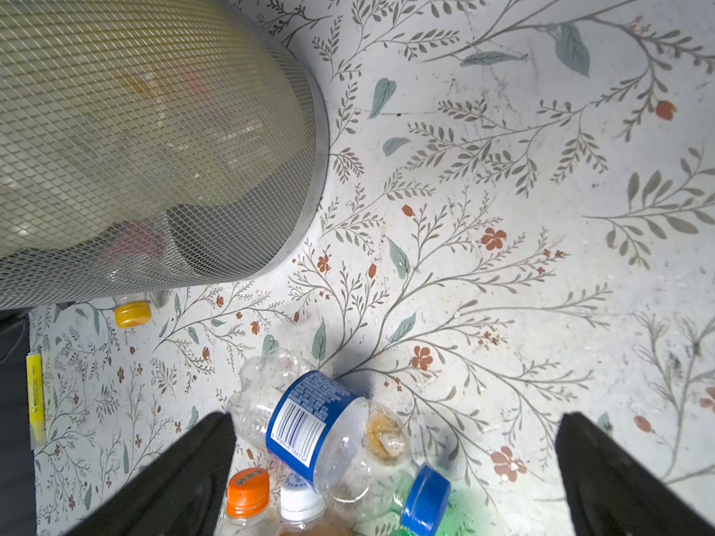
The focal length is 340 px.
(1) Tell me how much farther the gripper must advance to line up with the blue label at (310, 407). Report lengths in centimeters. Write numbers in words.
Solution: Nine centimetres
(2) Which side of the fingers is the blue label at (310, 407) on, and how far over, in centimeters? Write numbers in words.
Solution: Left six centimetres
